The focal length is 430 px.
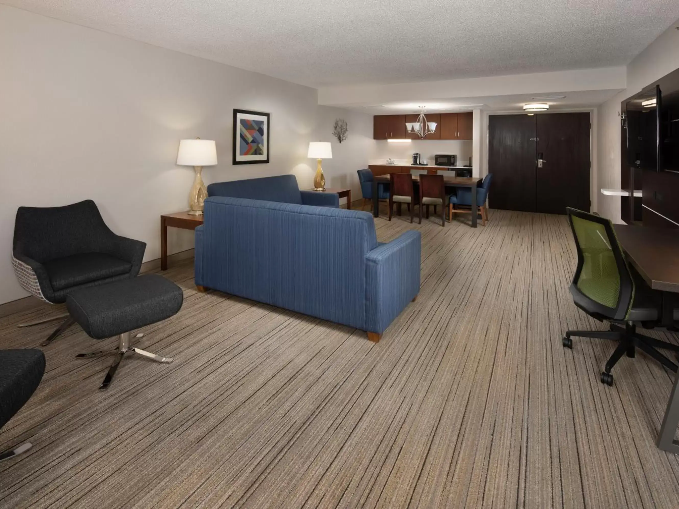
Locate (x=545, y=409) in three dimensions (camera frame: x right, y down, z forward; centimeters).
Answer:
(99, 74, 209)

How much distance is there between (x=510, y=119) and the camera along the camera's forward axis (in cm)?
822

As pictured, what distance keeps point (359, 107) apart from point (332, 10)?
15.6 ft

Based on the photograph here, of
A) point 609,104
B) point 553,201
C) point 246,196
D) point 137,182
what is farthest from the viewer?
point 553,201

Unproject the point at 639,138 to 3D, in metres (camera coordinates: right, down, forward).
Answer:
(2.49, -0.96, 3.62)

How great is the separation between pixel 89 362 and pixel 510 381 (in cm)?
241

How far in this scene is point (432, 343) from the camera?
2.81m

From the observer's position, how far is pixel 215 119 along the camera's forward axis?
4943 millimetres

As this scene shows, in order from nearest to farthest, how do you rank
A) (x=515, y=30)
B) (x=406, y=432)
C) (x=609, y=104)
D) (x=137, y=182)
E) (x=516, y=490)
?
(x=516, y=490) < (x=406, y=432) < (x=515, y=30) < (x=137, y=182) < (x=609, y=104)

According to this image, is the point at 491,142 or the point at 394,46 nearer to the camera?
the point at 394,46

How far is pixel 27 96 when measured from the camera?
3213 millimetres

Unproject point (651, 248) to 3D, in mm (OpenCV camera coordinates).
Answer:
(1637, -30, 2291)

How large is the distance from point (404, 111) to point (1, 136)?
6.85 metres

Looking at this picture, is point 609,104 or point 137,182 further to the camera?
point 609,104

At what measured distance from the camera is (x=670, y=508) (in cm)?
149

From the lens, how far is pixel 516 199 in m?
8.48

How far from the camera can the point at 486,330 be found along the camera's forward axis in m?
3.01

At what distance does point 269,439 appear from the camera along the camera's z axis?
6.15 ft

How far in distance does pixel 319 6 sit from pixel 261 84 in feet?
9.21

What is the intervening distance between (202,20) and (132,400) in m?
2.76

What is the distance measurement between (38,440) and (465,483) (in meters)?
1.78

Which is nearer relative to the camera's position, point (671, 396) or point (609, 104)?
point (671, 396)

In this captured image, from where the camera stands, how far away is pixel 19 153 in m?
3.21
